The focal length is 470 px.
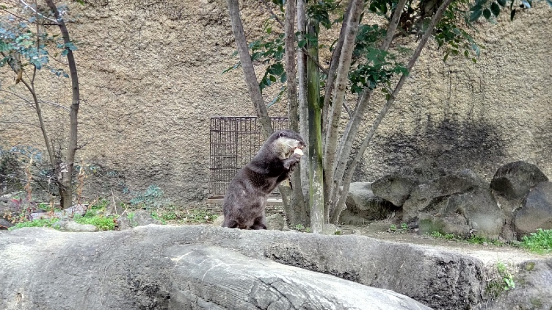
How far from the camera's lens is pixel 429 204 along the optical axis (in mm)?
6559

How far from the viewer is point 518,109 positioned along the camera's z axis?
8672 mm

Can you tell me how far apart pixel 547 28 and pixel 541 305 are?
285 inches

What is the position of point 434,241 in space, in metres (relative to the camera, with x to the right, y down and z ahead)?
(1.92, 1.05, 5.74)

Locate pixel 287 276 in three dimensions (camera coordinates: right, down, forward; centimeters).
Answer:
(5, 57, 222)

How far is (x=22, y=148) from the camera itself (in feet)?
20.1

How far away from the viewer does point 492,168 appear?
8.68m

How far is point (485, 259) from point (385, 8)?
2984 millimetres

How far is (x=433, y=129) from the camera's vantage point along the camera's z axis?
8.55 m

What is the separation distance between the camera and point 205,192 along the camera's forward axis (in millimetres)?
8430

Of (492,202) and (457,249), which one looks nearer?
(457,249)

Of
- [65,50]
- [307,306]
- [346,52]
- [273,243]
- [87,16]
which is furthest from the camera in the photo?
[87,16]

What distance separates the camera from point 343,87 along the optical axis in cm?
439

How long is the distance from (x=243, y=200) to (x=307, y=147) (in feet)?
2.77

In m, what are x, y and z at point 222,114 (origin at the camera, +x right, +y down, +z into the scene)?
(-0.95, -0.72, 8.41)

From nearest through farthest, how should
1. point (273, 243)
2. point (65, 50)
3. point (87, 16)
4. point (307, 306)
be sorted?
1. point (307, 306)
2. point (273, 243)
3. point (65, 50)
4. point (87, 16)

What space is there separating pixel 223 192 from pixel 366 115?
2854 mm

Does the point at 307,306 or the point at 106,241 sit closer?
the point at 307,306

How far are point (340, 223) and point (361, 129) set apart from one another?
1990 millimetres

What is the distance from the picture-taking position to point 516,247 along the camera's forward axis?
17.4 ft

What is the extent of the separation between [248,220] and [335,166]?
1.19 metres

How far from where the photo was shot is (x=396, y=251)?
9.86 feet
